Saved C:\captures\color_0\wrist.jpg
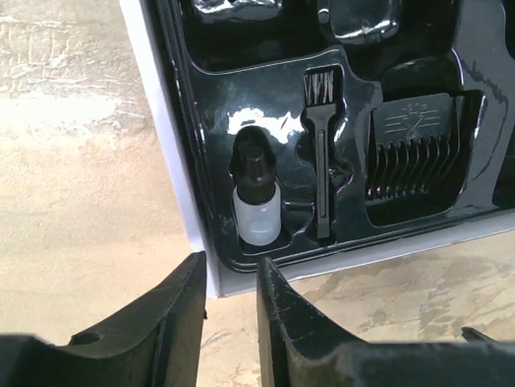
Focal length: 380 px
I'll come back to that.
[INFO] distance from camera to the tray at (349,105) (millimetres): 151
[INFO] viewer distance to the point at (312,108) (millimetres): 148
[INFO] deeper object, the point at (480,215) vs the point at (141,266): point at (141,266)
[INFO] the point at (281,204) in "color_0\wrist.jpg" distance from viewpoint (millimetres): 170
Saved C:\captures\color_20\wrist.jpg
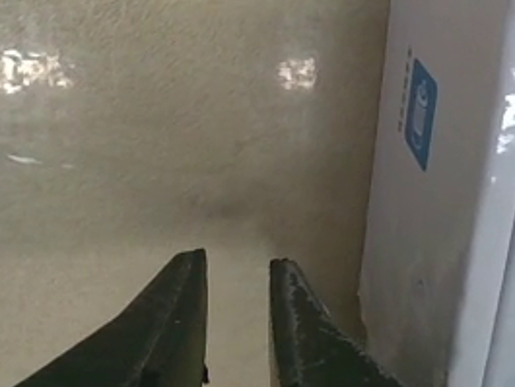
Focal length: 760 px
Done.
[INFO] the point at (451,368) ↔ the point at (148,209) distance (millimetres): 78
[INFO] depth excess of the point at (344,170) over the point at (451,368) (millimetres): 52
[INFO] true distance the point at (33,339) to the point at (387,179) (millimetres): 91
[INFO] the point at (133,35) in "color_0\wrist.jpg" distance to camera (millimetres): 114
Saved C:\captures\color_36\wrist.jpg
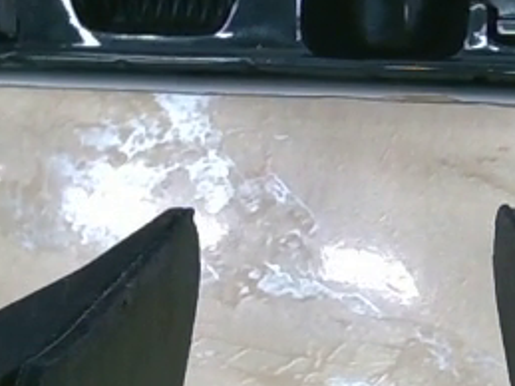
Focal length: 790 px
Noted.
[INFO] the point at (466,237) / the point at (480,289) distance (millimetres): 19
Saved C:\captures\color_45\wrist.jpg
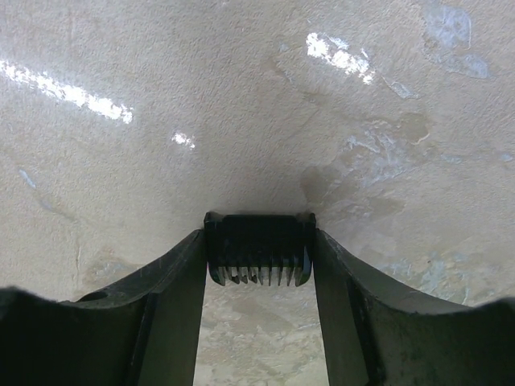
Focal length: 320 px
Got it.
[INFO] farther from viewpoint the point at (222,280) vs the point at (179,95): point at (222,280)
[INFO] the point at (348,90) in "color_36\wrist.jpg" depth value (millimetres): 209
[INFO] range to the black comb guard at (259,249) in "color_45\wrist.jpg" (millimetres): 141
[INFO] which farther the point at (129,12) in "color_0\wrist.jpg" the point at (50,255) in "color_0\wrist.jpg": point at (50,255) in "color_0\wrist.jpg"
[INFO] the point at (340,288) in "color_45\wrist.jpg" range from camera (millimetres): 88
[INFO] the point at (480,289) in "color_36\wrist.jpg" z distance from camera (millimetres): 267
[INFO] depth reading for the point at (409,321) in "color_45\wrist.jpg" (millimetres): 48
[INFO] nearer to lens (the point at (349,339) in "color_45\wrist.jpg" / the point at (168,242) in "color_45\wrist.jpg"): point at (349,339) in "color_45\wrist.jpg"
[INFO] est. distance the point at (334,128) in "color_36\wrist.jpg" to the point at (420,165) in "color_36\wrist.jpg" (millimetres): 32
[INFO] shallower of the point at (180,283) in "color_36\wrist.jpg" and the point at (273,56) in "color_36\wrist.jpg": point at (180,283) in "color_36\wrist.jpg"
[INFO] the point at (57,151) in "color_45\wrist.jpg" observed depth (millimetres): 132
